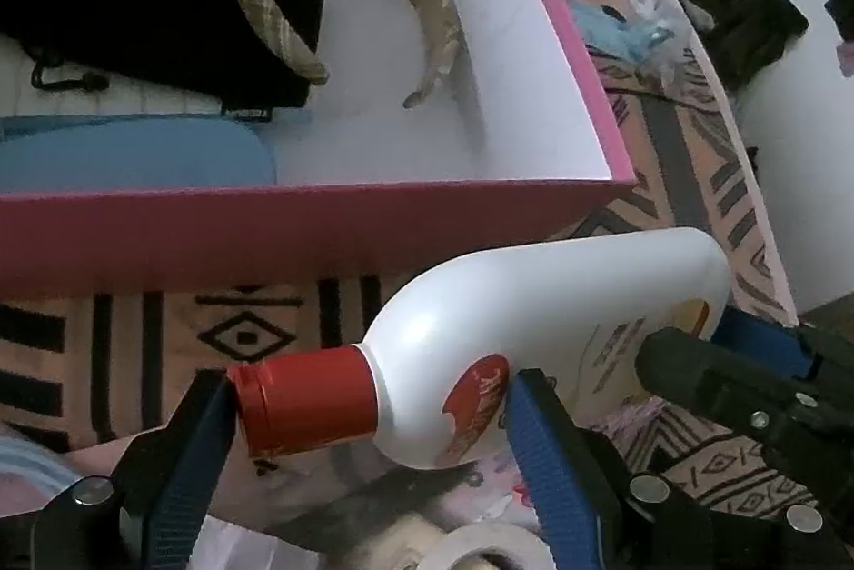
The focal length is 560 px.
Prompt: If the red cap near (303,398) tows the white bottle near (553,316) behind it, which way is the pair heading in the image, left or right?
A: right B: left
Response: B

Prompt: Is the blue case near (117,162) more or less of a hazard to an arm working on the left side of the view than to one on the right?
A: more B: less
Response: A

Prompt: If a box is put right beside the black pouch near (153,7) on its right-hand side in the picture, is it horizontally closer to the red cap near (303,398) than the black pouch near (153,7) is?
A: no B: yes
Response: B

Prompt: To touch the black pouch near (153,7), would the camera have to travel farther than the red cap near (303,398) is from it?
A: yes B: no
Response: A

